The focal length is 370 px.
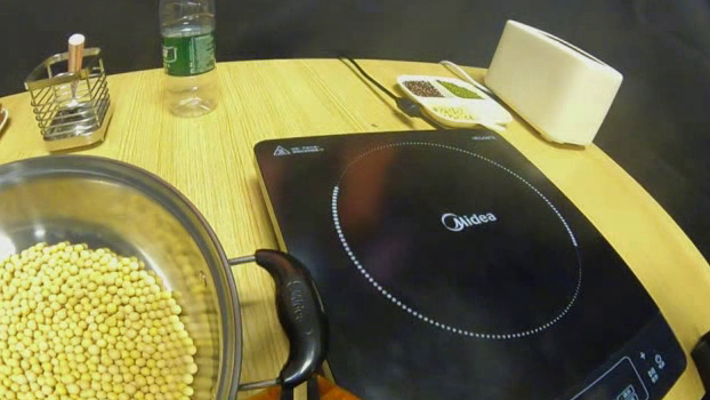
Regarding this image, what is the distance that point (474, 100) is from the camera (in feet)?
1.726

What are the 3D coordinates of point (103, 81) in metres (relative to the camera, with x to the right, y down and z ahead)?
(-0.295, -0.169, 0.342)

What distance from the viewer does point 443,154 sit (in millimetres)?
323

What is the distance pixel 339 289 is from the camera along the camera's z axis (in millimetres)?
197

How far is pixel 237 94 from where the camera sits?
0.474m

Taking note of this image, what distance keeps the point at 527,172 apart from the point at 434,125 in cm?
17.0

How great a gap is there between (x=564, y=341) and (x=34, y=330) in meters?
0.345

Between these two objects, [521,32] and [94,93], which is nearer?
[94,93]

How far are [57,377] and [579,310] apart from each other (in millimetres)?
345

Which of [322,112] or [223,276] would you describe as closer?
[223,276]

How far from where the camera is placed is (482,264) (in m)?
0.230

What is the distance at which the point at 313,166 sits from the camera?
27.8 cm

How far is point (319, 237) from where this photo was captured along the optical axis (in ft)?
0.736

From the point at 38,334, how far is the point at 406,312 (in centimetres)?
23.4

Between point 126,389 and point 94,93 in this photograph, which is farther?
point 94,93

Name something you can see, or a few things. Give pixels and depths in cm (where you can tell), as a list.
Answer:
- wire basket (67, 97)
- white toaster (553, 81): 46.5 cm
- induction cooktop (464, 252): 23.6 cm
- water bottle (190, 36)

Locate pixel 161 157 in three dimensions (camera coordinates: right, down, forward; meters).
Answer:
(-0.201, -0.053, 0.342)

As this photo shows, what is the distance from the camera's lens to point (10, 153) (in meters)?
0.291
